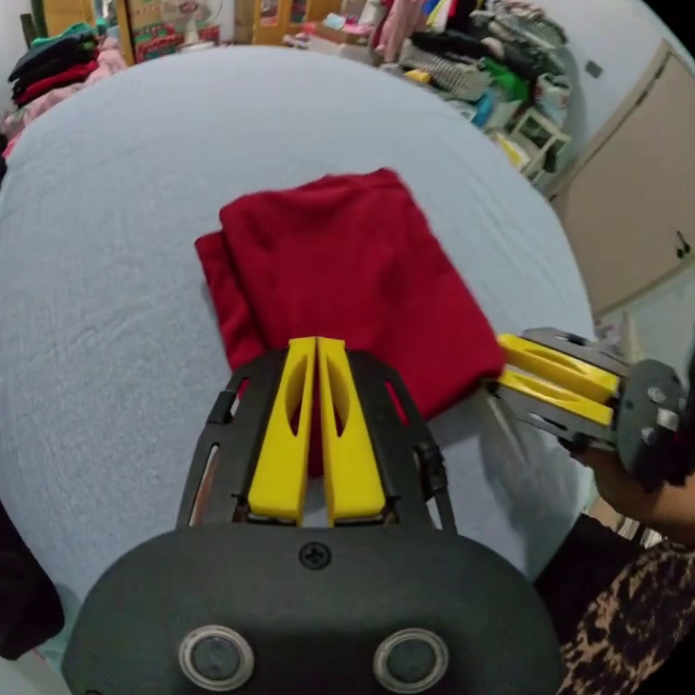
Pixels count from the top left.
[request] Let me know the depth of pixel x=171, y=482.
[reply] 14.1 cm.
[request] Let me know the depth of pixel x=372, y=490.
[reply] 6.6 cm.
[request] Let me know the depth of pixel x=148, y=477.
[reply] 13.7 cm.
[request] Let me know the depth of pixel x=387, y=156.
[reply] 30.6 cm.
